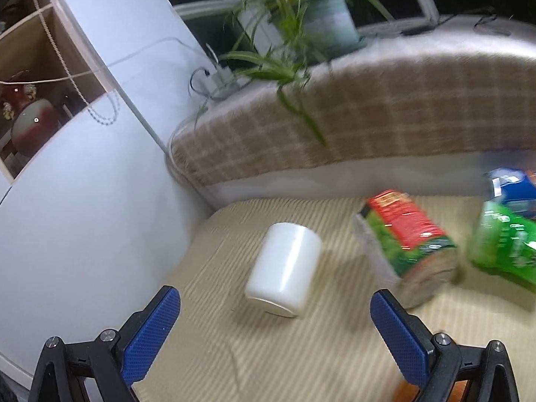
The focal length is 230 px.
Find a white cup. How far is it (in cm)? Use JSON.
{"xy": [278, 285], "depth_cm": 24.0}
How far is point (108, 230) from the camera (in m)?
0.389
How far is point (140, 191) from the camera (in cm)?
44.9
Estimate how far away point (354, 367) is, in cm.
18.8
